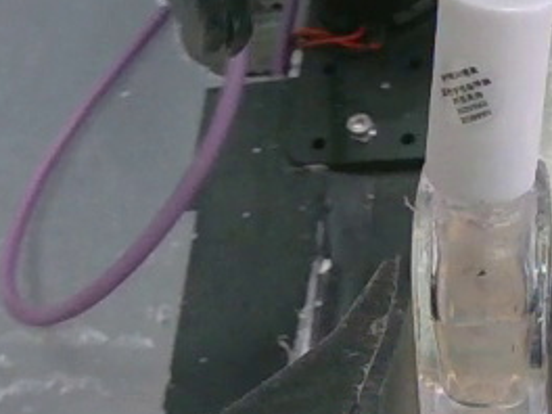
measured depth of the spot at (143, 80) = 46.8cm
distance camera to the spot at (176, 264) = 41.3cm
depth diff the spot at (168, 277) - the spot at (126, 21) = -8.0cm
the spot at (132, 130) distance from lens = 45.6cm
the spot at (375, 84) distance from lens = 41.6cm
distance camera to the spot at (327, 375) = 9.8cm
